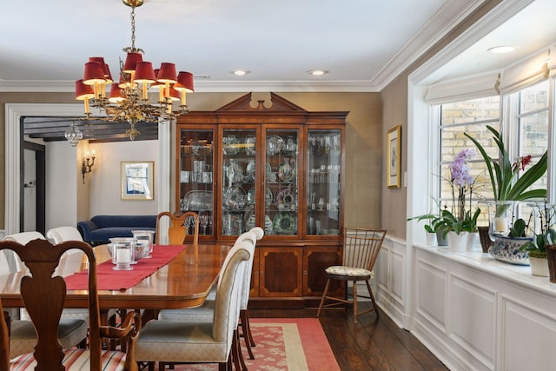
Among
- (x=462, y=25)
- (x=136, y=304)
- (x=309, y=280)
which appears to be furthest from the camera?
(x=309, y=280)

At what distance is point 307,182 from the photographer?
4.89m

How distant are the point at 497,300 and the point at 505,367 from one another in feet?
1.15

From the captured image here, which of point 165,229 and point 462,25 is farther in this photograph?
point 165,229

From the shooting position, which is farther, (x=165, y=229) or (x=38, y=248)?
(x=165, y=229)

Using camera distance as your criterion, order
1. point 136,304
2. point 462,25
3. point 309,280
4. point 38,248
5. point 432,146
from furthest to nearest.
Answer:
1. point 309,280
2. point 432,146
3. point 462,25
4. point 136,304
5. point 38,248

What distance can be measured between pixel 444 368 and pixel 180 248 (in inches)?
82.4

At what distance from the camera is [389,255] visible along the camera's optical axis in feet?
15.1

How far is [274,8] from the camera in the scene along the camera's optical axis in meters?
3.03

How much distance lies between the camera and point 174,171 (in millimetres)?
5137

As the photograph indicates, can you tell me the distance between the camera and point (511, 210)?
286cm

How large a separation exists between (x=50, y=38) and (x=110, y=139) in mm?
6499

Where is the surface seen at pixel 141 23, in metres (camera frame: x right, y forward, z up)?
(-0.98, 3.31, 1.17)

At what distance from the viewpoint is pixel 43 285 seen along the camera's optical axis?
1721 mm

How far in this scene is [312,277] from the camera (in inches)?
189

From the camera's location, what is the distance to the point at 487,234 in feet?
10.7

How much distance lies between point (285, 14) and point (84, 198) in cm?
805

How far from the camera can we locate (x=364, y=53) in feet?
13.2

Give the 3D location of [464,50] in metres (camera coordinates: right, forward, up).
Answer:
(1.21, 2.99, 0.88)

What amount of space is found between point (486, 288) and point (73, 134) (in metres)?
5.40

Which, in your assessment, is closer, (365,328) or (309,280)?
(365,328)

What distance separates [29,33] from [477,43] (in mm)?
3215

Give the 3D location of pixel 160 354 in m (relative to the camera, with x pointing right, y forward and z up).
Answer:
(-0.57, 2.22, -0.82)
